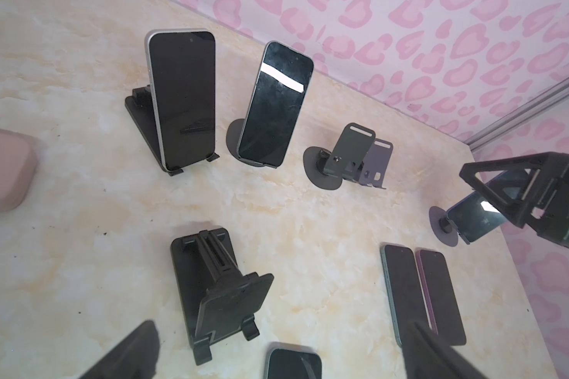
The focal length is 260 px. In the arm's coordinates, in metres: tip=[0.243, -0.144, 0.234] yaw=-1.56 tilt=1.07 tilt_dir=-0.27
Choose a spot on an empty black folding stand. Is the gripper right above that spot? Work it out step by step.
Empty black folding stand: at (219, 293)
Where the gripper would land: (177, 348)
Offset right in the image ≈ 0.011 m
Offset up in the image ≈ 0.036 m
Image right, in the arm's axes = (cos(yaw), sin(yaw)) = (cos(-1.56), sin(-1.56)) = (0.011, -1.000)
Image up, in the arm's axes = (-sin(yaw), cos(yaw)) = (1.000, 0.011)
Move = offset right × image right + offset up × image up = 0.011 × (0.011, -1.000) + 0.036 × (1.000, 0.011) = (0.036, -0.011) m
New position = tip + move = (0.243, -0.144) + (0.036, -0.011) = (0.279, -0.155) m
Length of the move = √(0.036² + (-0.011)²) = 0.038 m
Lined up (within 0.02 m)? 0.038 ≥ 0.02, so no
